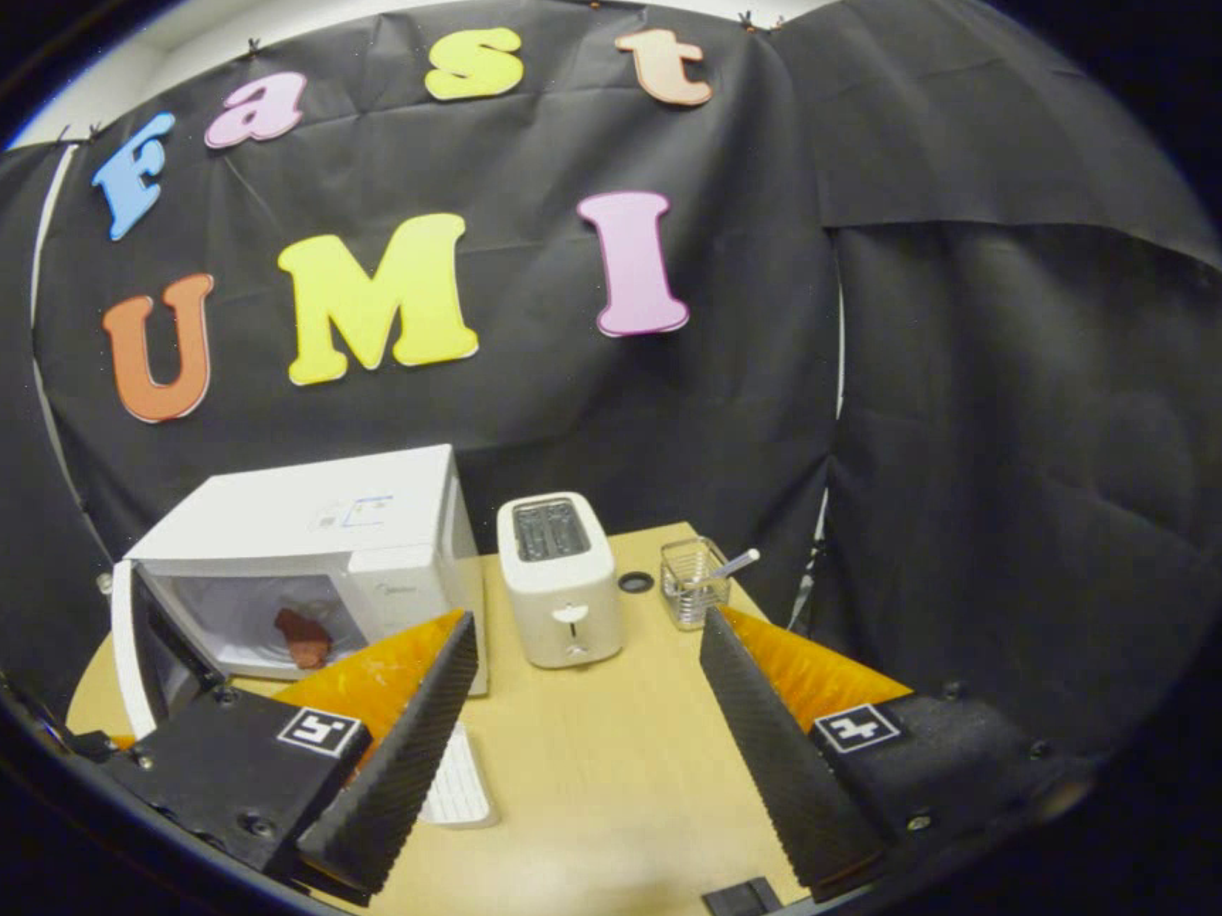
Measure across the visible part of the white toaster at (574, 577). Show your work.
Physical size ≈ 11.7 cm
Edge pixels: (506, 589), (615, 571)
Size in the image = √((615 - 506)² + (589 - 571)²) = 110 px
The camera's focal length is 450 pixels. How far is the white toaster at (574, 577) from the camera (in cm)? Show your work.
Depth = focal length · physical size / size in the image = 450 · 11.7 / 110 = 47.9 cm
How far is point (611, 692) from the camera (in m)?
0.44
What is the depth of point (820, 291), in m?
0.80
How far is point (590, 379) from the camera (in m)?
0.81
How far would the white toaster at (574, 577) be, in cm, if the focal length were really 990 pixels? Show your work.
Depth = focal length · physical size / size in the image = 990 · 11.7 / 110 = 105.3 cm
